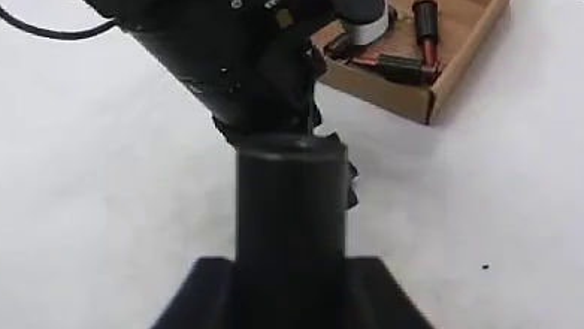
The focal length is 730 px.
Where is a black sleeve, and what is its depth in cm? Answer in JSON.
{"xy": [289, 244], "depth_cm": 11.2}
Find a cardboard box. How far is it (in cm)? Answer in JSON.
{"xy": [475, 36], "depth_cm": 54.0}
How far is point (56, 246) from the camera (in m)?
0.514
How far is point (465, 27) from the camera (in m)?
0.599
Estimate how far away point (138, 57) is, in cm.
61.8
